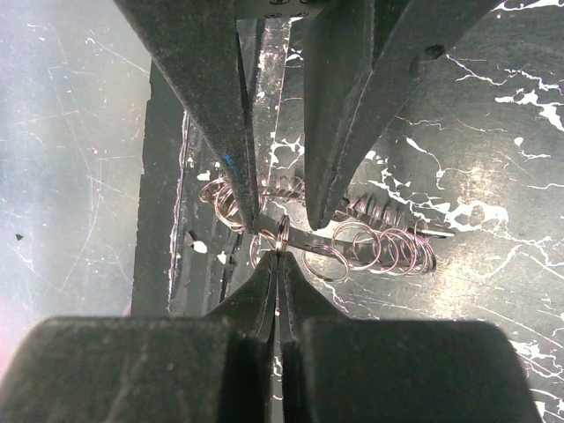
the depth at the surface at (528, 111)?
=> 9.9 in
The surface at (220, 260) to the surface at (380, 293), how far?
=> 6.6 in
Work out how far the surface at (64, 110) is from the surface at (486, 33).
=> 17.9 in
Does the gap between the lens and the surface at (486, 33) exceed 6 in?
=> yes
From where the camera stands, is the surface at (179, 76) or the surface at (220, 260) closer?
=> the surface at (179, 76)
